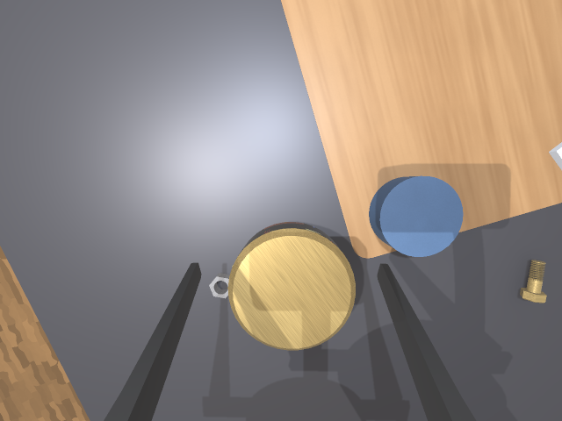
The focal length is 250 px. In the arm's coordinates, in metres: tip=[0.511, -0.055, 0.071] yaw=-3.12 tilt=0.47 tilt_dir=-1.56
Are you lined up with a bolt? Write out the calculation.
Bolt: at (535, 283)
Where the gripper would land: (288, 255)
Gap right in the picture ≈ 0.180 m
Gap up in the picture ≈ -0.029 m
Picture right, in the arm's axes = (cos(yaw), sin(yaw)) = (cos(-3.12), sin(-3.12)) = (-1.000, -0.022)
Picture up, in the arm's axes = (-sin(yaw), cos(yaw)) = (0.022, -1.000)
Move = gap right * picture right + gap up * picture up = 0.180 * (-1.000, -0.022) + (-0.029) * (0.022, -1.000) = (-0.181, 0.025) m
Goal = tip + move = (0.511, -0.055) + (-0.181, 0.025) = (0.330, -0.030) m
Distance to move = sqrt((-0.181)^2 + 0.025^2) = 0.183 m
Lined up (within 0.02 m)? 0.183 >= 0.02, so no
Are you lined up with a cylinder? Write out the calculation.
Cylinder: at (416, 215)
Where the gripper would land: (288, 255)
Gap right in the picture ≈ 0.085 m
Gap up in the picture ≈ 0.024 m
Picture right, in the arm's axes = (cos(yaw), sin(yaw)) = (cos(-3.12), sin(-3.12)) = (-1.000, -0.022)
Picture up, in the arm's axes = (-sin(yaw), cos(yaw)) = (0.022, -1.000)
Move = gap right * picture right + gap up * picture up = 0.085 * (-1.000, -0.022) + 0.024 * (0.022, -1.000) = (-0.084, -0.026) m
Goal = tip + move = (0.511, -0.055) + (-0.084, -0.026) = (0.427, -0.081) m
Distance to move = sqrt((-0.084)^2 + (-0.026)^2) = 0.088 m
Lined up (within 0.02 m)? 0.088 >= 0.02, so no
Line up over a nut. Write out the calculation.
Nut: at (215, 287)
Where the gripper would land: (288, 255)
Gap right in the picture ≈ -0.057 m
Gap up in the picture ≈ -0.034 m
Picture right, in the arm's axes = (cos(yaw), sin(yaw)) = (cos(-3.12), sin(-3.12)) = (-1.000, -0.022)
Picture up, in the arm's axes = (-sin(yaw), cos(yaw)) = (0.022, -1.000)
Move = gap right * picture right + gap up * picture up = -0.057 * (-1.000, -0.022) + (-0.034) * (0.022, -1.000) = (0.056, 0.035) m
Goal = tip + move = (0.511, -0.055) + (0.056, 0.035) = (0.567, -0.020) m
Distance to move = sqrt(0.056^2 + 0.035^2) = 0.066 m
Already lined up (within 0.02 m)? 0.066 >= 0.02, so no
